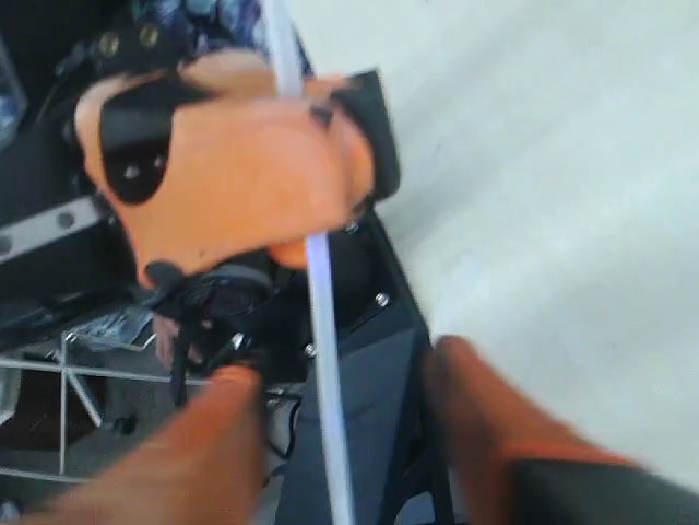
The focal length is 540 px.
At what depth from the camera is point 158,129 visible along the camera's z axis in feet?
0.50

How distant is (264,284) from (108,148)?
0.547 ft

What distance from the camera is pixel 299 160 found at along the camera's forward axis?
0.461ft

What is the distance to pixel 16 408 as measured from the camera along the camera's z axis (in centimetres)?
184.8

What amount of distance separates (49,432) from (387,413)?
1.97m

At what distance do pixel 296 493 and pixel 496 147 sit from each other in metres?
0.30

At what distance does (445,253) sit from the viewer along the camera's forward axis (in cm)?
40.0

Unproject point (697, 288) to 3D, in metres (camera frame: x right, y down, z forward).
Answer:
(0.188, 0.026, 0.293)

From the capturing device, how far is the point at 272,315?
379 millimetres

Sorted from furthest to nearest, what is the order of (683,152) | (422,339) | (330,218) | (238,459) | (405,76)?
1. (405,76)
2. (422,339)
3. (683,152)
4. (330,218)
5. (238,459)

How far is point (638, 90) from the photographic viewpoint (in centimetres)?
35.5

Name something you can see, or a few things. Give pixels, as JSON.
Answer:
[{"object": "stick", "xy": [323, 328]}]

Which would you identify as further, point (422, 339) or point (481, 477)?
point (422, 339)

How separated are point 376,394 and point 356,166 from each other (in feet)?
0.90

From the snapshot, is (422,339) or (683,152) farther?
(422,339)

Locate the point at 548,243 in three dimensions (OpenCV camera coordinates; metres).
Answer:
(0.131, 0.002, 0.353)

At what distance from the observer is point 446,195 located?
419 millimetres

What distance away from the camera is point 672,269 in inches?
11.95
